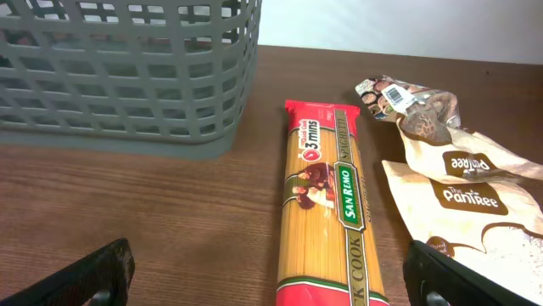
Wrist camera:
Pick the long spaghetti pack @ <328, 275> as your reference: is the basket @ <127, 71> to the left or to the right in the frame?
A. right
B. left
B.
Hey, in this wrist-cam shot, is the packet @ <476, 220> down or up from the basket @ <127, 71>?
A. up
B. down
B.
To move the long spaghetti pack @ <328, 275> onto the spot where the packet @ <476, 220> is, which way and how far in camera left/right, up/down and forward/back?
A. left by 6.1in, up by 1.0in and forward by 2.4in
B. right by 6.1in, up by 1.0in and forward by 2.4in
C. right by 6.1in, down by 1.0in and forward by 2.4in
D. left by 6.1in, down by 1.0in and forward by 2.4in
B.
